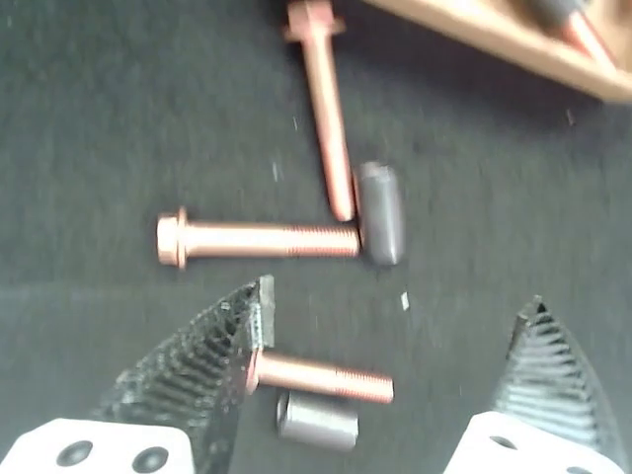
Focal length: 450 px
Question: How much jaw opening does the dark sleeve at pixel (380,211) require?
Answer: Around 14 millimetres, I'd say.

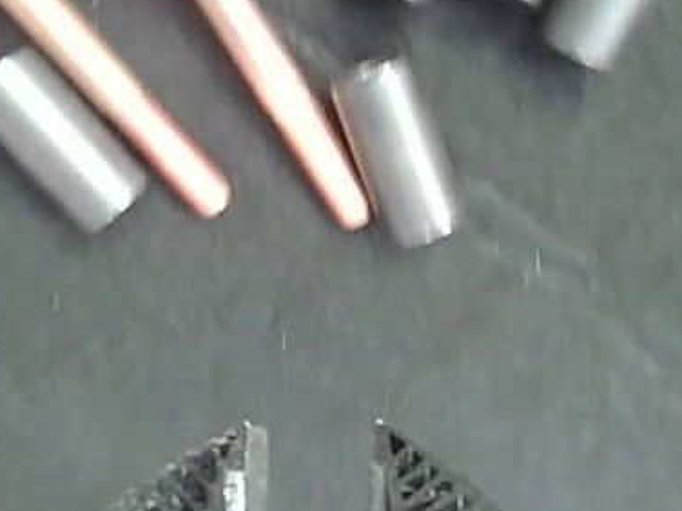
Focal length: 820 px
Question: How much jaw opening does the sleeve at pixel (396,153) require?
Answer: Around 18 millimetres, I'd say.

